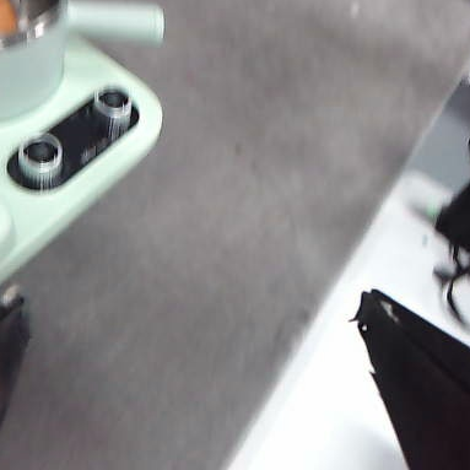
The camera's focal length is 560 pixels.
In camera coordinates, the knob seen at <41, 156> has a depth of seventeen inches.
